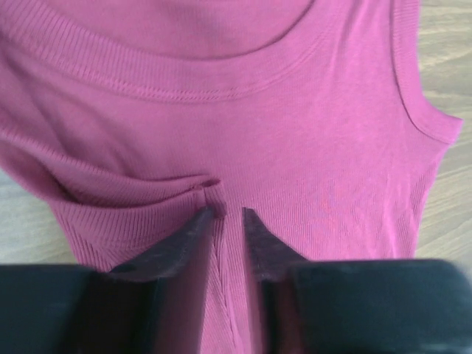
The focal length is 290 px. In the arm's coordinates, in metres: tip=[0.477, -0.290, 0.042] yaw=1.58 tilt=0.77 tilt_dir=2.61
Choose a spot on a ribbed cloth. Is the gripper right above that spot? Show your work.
Ribbed cloth: pixel (297, 118)
Where the gripper would land: (215, 203)
Gap right in the image ≈ 0.055 m
Gap up in the image ≈ 0.045 m
Image right, in the arm's axes = (cos(yaw), sin(yaw)) = (cos(1.58), sin(1.58)) = (-0.009, 1.000)
Image up, in the arm's axes = (-sin(yaw), cos(yaw)) = (-1.000, -0.009)
Move = gap right · image right + gap up · image up = 0.055 · (-0.009, 1.000) + 0.045 · (-1.000, -0.009) = (-0.045, 0.055) m
Goal = tip + move = (0.477, -0.290) + (-0.045, 0.055) = (0.432, -0.235) m
Distance to move = √((-0.045)² + 0.055²) = 0.071 m
Lined up (within 0.02 m)? 0.071 ≥ 0.02, so no
